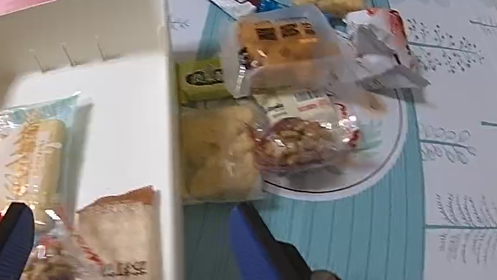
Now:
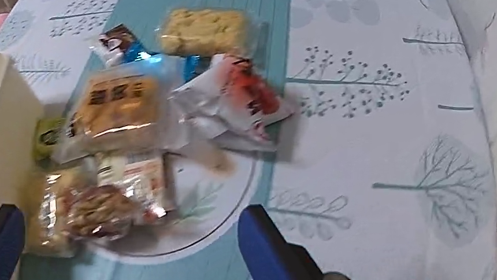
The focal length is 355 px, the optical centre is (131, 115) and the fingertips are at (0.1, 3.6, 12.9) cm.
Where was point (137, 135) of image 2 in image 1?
[309, 72]
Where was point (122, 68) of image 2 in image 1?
[273, 13]
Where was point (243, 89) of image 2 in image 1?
[401, 32]
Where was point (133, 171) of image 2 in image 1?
[308, 107]
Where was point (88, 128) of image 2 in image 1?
[263, 62]
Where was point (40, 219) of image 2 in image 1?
[216, 160]
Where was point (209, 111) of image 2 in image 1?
[387, 45]
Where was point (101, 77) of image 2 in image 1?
[257, 19]
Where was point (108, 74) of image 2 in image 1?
[262, 17]
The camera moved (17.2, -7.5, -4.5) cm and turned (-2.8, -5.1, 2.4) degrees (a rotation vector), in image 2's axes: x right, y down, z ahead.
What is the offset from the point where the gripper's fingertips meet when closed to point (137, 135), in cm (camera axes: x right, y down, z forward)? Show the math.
Same point in image 1: (309, 72)
Lens distortion: too large to triangulate
Estimated depth ≈ 30.1 cm
Right of the camera = (x - centre x) × depth / focal length = (137 - 131) × 30.1 / 355 = 0.5 cm
Down from the camera = (y - centre y) × depth / focal length = (135 - 115) × 30.1 / 355 = 1.7 cm
From the fingertips = (right, down, depth) - fingertips = (0.5, 1.7, 30.1) - (0.1, 3.6, 12.9) = (0.4, -1.9, 17.2) cm
Between the fingers? no
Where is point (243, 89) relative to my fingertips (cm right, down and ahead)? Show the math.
Same point in image 1: (401, 32)
Lens distortion: too large to triangulate
Estimated depth ≈ 26.1 cm
Right of the camera ≈ 8.5 cm
Down from the camera ≈ -2.0 cm
From the fingertips = (right, down, depth) - fingertips = (8.5, -2.0, 26.1) - (0.1, 3.6, 12.9) = (8.4, -5.6, 13.2) cm
Between the fingers? no
